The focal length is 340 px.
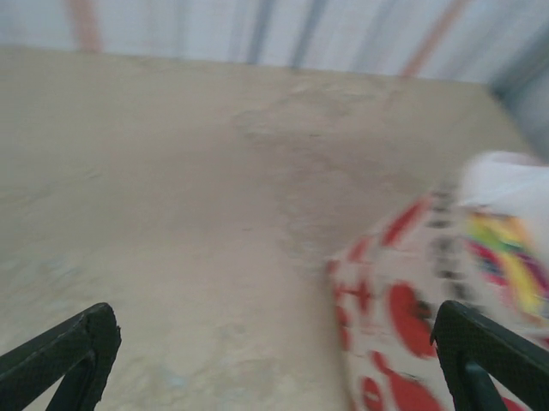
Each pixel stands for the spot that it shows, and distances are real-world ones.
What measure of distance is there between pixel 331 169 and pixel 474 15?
1.420ft

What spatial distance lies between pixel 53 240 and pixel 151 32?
34.8 cm

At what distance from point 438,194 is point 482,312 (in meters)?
0.08

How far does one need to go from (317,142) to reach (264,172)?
0.12 metres

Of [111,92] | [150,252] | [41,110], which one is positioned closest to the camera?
[150,252]

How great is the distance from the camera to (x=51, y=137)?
43.1cm

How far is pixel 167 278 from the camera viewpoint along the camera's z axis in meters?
0.38

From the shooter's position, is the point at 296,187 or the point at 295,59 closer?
the point at 296,187

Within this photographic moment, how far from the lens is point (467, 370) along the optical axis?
0.08m

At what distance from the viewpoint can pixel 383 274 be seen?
0.28 m

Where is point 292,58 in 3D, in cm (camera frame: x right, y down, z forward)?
(3.9, -27.1, 62.2)

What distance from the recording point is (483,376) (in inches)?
3.18

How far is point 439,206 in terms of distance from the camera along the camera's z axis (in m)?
0.22

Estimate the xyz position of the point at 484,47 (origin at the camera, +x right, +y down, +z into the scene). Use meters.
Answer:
(0.457, -0.335, 0.709)

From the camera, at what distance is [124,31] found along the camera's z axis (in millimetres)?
508

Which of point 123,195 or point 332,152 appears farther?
point 332,152

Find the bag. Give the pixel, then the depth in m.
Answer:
(429,309), 0.220 m

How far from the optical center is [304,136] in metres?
0.55
